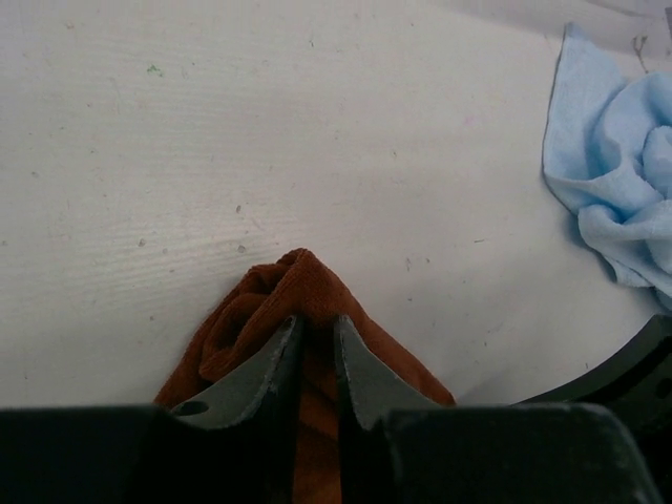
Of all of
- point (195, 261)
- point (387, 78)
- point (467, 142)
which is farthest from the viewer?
point (467, 142)

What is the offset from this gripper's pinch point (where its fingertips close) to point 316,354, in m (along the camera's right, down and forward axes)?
(-0.002, 0.012, 0.003)

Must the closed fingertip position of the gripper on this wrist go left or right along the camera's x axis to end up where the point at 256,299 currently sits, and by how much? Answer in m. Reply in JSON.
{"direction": "left", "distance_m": 0.025}

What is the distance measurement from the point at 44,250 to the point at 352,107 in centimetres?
16.3

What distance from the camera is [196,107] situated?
186 millimetres

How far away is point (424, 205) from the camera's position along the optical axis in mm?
248

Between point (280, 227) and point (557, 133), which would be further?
point (557, 133)

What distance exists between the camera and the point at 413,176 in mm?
246

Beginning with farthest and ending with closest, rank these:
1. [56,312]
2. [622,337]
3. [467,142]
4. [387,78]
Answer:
[622,337], [467,142], [387,78], [56,312]

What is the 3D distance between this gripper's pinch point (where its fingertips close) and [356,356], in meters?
0.046

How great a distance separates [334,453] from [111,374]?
9.5cm

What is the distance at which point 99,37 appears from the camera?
16.9cm

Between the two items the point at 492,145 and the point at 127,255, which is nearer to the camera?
the point at 127,255

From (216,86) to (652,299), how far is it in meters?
0.410

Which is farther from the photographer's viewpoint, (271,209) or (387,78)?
(387,78)

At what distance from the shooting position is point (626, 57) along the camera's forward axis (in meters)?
0.414

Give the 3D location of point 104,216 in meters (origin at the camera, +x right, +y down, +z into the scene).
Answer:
(-0.095, -0.015, 0.161)

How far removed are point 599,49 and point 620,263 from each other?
0.671 ft

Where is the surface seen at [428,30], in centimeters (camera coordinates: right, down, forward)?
(5.7, -15.0, 27.1)

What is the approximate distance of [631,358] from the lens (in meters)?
0.162

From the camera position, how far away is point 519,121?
308 mm

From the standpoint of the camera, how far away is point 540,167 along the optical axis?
0.314 meters

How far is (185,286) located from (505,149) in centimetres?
23.9

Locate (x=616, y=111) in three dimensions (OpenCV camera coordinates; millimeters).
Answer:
(251, -132, 371)

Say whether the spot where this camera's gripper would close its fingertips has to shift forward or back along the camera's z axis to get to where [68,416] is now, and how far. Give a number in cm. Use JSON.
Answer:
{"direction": "back", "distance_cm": 11.5}

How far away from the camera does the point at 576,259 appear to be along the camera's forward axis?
323mm

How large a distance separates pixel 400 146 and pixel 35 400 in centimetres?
21.1
